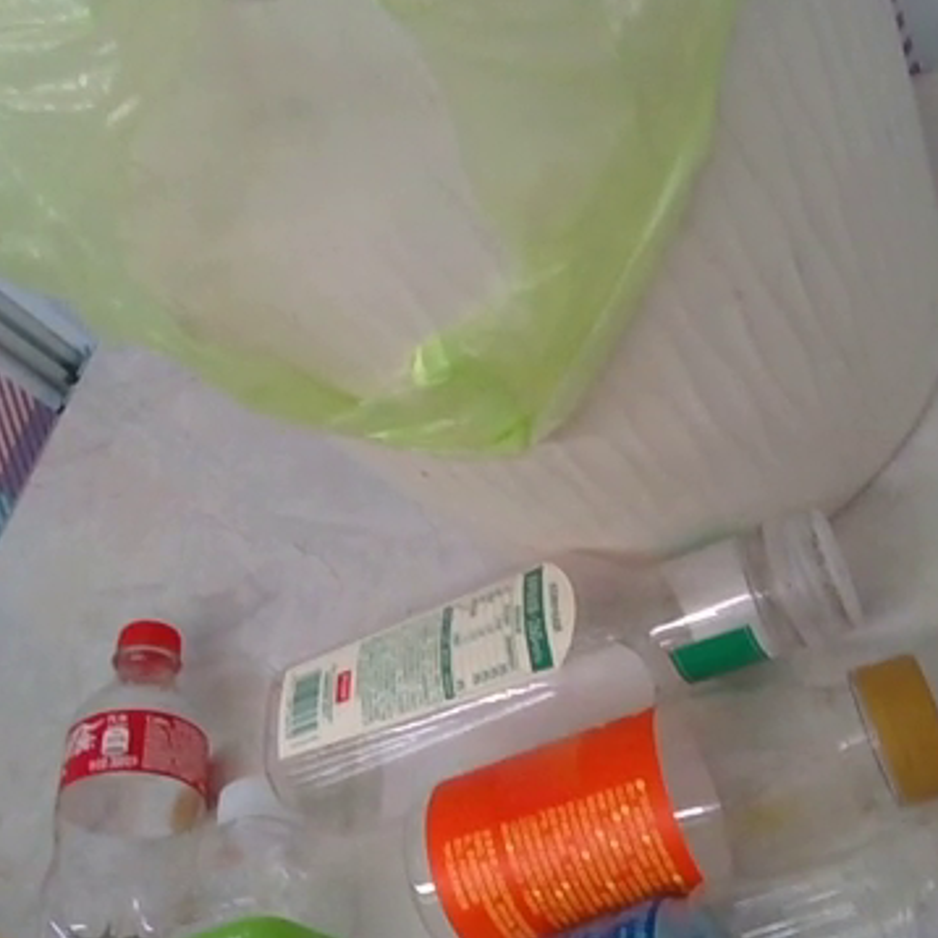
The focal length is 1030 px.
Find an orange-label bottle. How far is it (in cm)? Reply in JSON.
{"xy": [556, 834], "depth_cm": 28.8}
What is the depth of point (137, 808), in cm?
42.6
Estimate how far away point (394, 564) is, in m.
0.48
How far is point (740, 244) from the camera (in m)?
0.26
